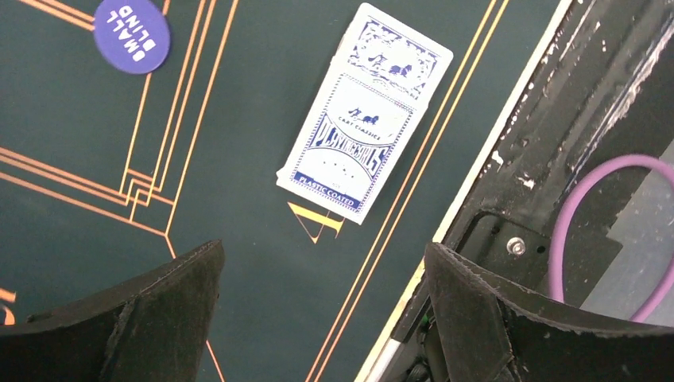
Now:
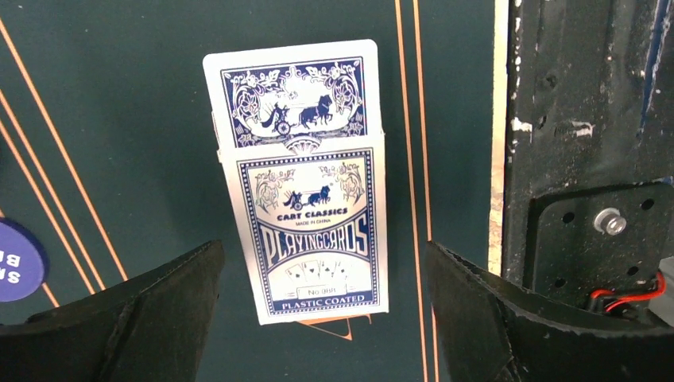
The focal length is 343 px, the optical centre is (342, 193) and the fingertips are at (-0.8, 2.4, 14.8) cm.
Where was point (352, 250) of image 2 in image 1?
[366, 166]
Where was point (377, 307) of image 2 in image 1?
[356, 217]
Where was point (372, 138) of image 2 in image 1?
[420, 104]
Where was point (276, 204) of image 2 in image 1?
[344, 109]
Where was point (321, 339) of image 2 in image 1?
[296, 230]
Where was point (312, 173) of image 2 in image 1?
[376, 103]
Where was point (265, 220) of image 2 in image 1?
[330, 114]
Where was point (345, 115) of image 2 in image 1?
[413, 83]
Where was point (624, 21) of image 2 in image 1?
[576, 132]
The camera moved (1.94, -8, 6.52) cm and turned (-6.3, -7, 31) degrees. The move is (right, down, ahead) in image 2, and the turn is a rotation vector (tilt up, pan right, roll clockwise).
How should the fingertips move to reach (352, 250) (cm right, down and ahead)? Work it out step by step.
In image 1: (366, 166)
Lens distortion: small
With the camera's turn undone = (366, 166) rotated by (6.3, 7, -31) degrees = (379, 109)
Disparity in y = 109 − 250 = -141 px
Pixels from centre = 109 − 193 = -84 px
Depth = (focal length × move down − pixels from centre × move ahead) ÷ disparity = (343 × (-8) − (-84) × 6.52) ÷ (-141) = (-2744 − (-547.68)) ÷ (-141) = -2196.32 ÷ (-141) = 15.6 cm
Right of the camera = (x − centre x) × depth ÷ focal length = (352 − 342) × 15.6 ÷ 343 = 0.5 cm
Down from the camera = (y − centre y) × depth ÷ focal length = (250 − 193) × 15.6 ÷ 343 = 2.6 cm
From the fingertips = (right, down, depth) − fingertips = (0.5, 2.6, 15.6) − (-0.8, 2.4, 14.8) = (1.3, 0.2, 0.8) cm
Between the fingers? yes
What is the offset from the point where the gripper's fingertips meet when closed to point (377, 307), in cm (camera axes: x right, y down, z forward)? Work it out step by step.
In image 1: (356, 217)
Lens distortion: small
With the camera's turn undone = (356, 217) rotated by (6.3, 7, -31) degrees = (397, 159)
Disparity in y = 159 − 307 = -148 px
Pixels from centre = 159 − 193 = -34 px
Depth = (focal length × move down − pixels from centre × move ahead) ÷ disparity = (343 × (-8) − (-34) × 6.52) ÷ (-148) = (-2744 − (-221.68)) ÷ (-148) = -2522.32 ÷ (-148) = 17.0 cm
Right of the camera = (x − centre x) × depth ÷ focal length = (377 − 342) × 17.0 ÷ 343 = 1.7 cm
Down from the camera = (y − centre y) × depth ÷ focal length = (307 − 193) × 17.0 ÷ 343 = 5.7 cm
From the fingertips = (right, down, depth) − fingertips = (1.7, 5.7, 17.0) − (-0.8, 2.4, 14.8) = (2.5, 3.3, 2.2) cm
Between the fingers? no
